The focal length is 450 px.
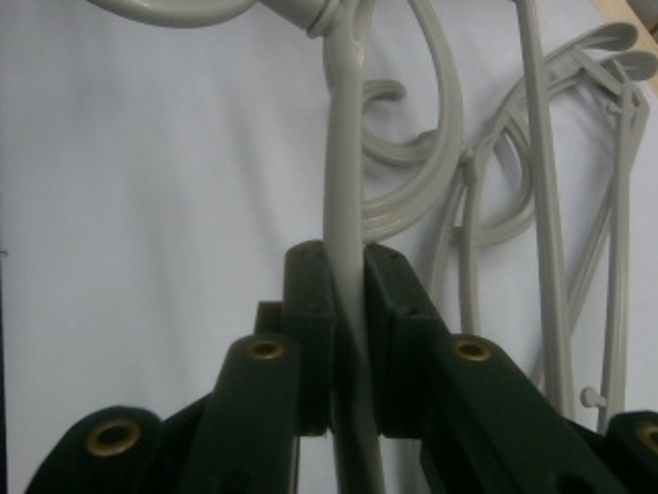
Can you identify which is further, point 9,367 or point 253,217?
point 253,217

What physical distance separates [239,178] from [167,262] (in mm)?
63

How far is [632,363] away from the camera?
27.3cm

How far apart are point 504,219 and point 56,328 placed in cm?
25.0

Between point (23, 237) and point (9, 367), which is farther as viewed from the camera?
point (23, 237)

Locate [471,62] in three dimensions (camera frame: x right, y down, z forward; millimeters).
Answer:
(108, -141, 349)

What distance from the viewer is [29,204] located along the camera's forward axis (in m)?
0.205

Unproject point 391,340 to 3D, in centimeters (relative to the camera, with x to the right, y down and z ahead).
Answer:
(1.1, 1.6, 7.8)

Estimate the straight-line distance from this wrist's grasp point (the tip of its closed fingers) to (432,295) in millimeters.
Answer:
140

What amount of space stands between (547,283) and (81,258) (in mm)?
260

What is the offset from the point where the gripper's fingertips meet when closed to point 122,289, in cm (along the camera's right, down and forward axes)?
(-9.8, 1.1, 9.0)

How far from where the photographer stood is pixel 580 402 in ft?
0.824

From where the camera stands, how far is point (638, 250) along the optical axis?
31.5 centimetres

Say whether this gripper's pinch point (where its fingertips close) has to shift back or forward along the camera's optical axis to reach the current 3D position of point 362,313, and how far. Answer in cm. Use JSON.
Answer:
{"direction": "back", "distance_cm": 1.9}

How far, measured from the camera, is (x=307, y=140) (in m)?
0.270

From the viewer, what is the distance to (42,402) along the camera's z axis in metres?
0.174

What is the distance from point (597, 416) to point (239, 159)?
0.793 ft

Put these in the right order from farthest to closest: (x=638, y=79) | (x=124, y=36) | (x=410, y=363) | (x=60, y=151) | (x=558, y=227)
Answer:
(x=638, y=79) > (x=558, y=227) > (x=124, y=36) > (x=60, y=151) > (x=410, y=363)

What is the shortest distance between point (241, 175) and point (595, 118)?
289 millimetres

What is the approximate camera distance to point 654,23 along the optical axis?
148.6cm

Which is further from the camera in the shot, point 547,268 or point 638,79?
point 638,79

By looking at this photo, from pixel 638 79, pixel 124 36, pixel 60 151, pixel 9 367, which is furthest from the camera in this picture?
pixel 638 79

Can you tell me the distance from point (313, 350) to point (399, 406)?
0.062 ft

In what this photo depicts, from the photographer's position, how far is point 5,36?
0.779ft

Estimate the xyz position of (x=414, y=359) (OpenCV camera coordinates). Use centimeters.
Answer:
(1.4, 1.9, 7.8)

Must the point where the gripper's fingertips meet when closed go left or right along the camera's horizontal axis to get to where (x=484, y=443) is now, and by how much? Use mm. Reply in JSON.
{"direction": "right", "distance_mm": 18}

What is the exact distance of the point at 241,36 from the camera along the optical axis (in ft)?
0.953
